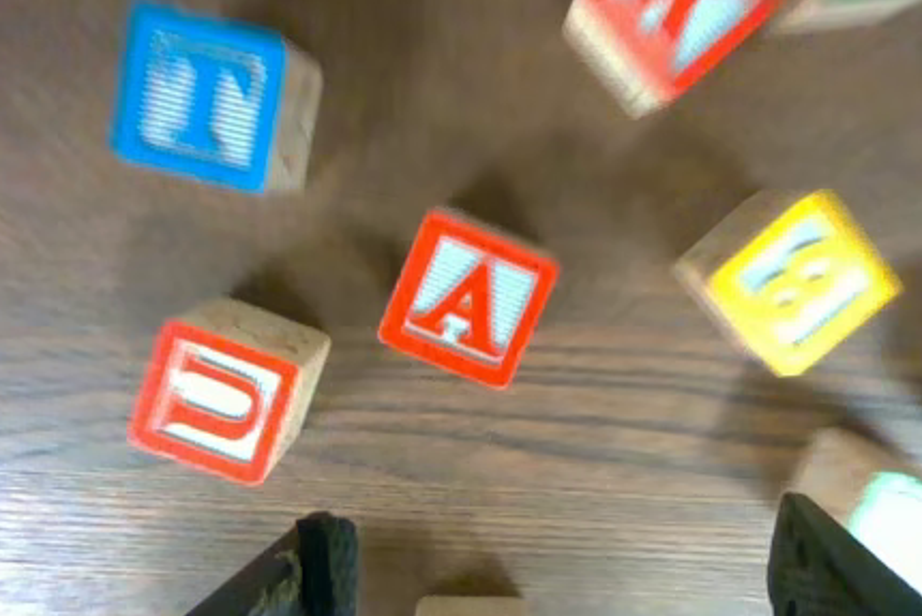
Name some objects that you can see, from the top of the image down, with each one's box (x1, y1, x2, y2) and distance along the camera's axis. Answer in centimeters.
wooden block: [111, 2, 322, 193], 13.9 cm
wooden block: [675, 191, 901, 376], 15.0 cm
wooden block: [380, 208, 557, 388], 14.8 cm
wooden block: [129, 298, 330, 485], 14.9 cm

